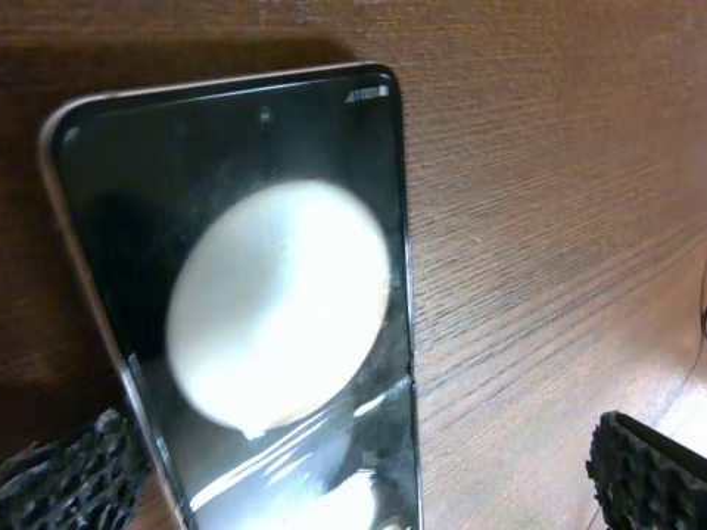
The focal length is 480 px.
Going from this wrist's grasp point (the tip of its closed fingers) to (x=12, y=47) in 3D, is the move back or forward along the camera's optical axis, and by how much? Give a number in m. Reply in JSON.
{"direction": "back", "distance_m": 0.021}

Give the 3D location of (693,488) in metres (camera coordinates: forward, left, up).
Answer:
(0.068, -0.050, -0.033)

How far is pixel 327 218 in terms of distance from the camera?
0.102 meters

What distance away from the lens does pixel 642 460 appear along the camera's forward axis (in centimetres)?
8.0

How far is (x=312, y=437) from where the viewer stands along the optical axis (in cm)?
11.8

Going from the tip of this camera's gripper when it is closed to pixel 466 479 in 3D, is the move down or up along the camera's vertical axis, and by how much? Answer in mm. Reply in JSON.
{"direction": "down", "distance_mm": 53}

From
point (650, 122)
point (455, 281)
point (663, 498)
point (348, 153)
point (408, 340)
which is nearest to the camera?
point (663, 498)

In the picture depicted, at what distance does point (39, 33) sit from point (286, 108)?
0.039 m

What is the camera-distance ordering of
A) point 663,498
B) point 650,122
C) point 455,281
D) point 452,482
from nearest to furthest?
point 663,498
point 455,281
point 452,482
point 650,122

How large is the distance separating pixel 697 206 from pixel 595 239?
123 mm

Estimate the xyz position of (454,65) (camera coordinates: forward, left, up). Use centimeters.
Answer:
(13.0, -2.8, 5.5)

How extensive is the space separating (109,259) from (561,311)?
18.2 centimetres

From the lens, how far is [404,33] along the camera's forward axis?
11.7 cm

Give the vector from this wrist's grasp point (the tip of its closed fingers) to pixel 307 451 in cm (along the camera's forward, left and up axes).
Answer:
(2.3, 1.5, -1.2)

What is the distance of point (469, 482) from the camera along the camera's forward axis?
19.3 cm

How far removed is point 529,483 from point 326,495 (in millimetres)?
148

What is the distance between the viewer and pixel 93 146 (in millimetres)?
74

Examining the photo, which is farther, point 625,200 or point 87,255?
point 625,200

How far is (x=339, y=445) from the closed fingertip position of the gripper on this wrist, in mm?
33

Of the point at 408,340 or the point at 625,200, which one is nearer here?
the point at 408,340

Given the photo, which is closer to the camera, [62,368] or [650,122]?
[62,368]

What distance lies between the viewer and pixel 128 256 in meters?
0.081

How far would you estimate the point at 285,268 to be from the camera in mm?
99

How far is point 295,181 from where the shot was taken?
0.313 ft

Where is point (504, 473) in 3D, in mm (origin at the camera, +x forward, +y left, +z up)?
(211, -68, -94)

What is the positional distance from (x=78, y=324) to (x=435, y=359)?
0.345ft

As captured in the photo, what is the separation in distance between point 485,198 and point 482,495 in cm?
13.3
